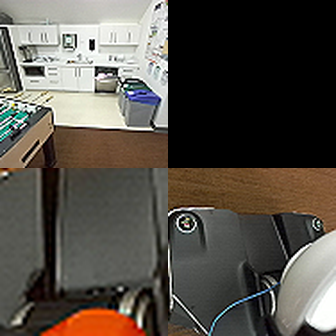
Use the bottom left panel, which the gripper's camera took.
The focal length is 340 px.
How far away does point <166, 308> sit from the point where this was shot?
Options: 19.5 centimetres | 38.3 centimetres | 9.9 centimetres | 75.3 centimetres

38.3 centimetres

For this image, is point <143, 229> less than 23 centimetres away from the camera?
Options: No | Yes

No

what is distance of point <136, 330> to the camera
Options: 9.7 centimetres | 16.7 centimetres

16.7 centimetres

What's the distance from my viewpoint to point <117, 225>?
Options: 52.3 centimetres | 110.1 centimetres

52.3 centimetres

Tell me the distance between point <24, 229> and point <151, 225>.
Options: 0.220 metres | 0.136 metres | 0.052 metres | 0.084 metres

0.220 metres

